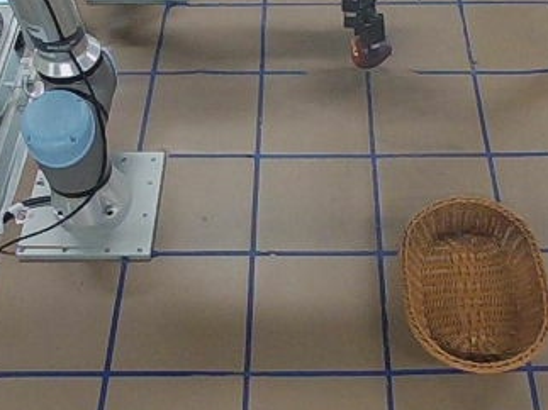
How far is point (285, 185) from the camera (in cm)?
126.5
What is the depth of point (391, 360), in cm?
107.5
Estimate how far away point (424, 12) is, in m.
1.520
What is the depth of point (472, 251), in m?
1.161
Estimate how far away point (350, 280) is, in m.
1.153
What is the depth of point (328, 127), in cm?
134.2
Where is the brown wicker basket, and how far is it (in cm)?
(477, 283), 112.2 cm
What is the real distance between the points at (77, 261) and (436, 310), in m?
0.672
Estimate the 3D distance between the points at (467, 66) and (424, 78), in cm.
10.7
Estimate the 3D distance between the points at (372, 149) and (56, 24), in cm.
63.1
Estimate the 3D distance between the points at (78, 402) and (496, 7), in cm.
130.3
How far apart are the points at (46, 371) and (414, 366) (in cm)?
62.6
